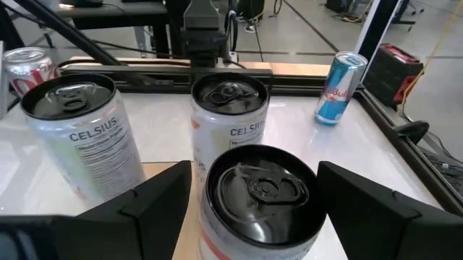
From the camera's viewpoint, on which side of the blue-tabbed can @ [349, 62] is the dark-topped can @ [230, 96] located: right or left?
left
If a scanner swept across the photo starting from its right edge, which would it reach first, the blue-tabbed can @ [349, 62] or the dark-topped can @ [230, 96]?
the blue-tabbed can
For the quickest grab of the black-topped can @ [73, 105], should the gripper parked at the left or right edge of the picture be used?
left
